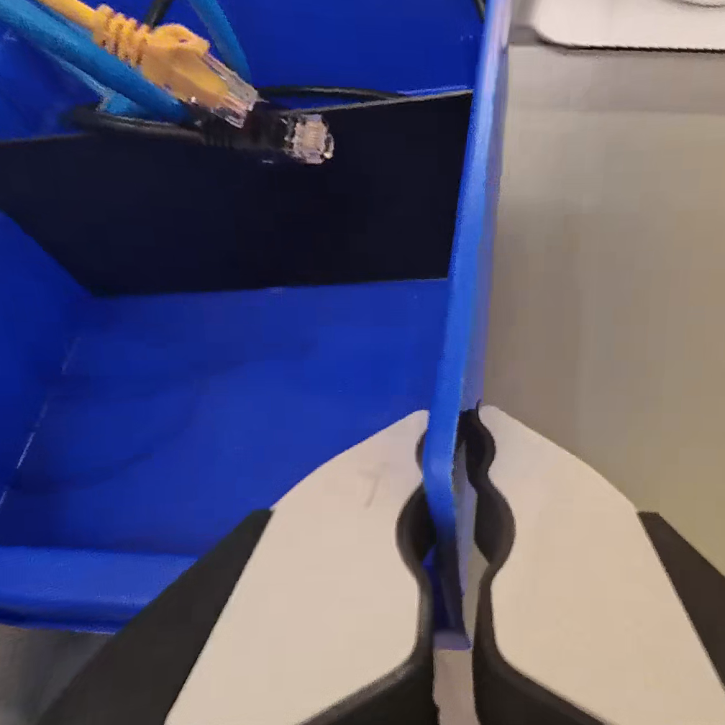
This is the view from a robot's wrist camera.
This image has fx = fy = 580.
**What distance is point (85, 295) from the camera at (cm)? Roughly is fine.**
30

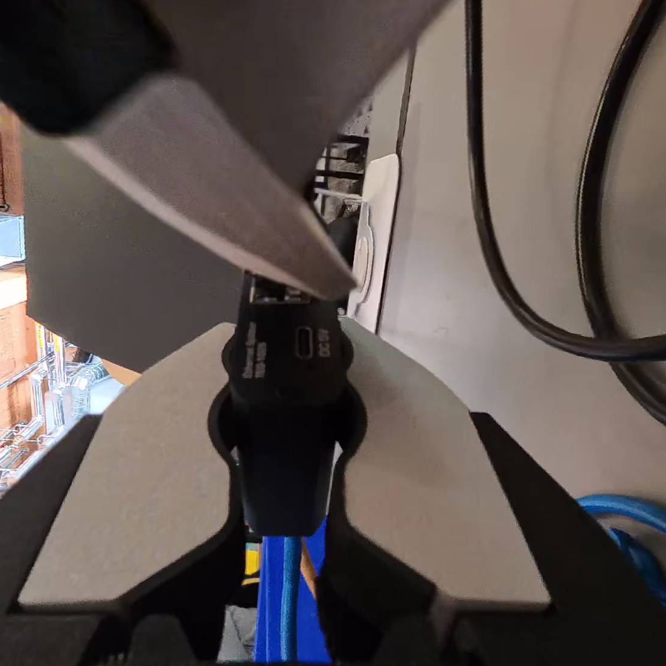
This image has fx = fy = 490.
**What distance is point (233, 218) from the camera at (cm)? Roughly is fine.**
7

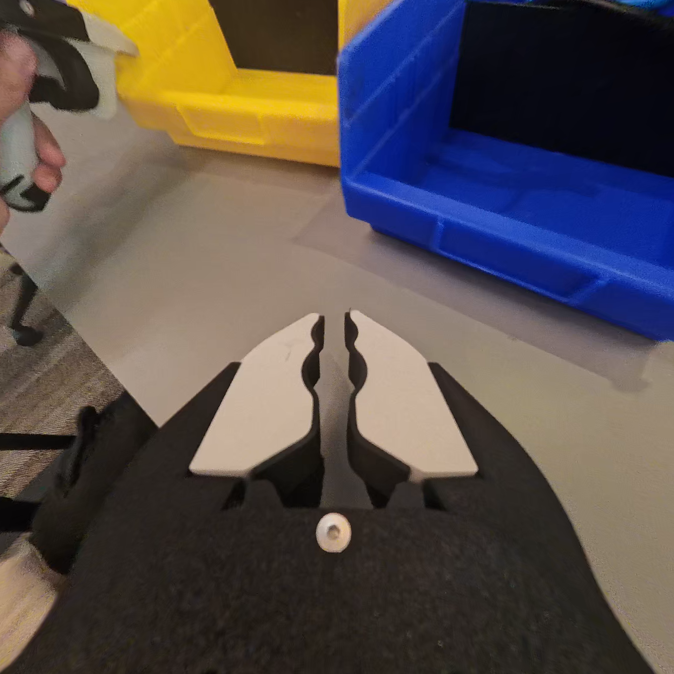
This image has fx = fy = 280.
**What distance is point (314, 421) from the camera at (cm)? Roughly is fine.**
7

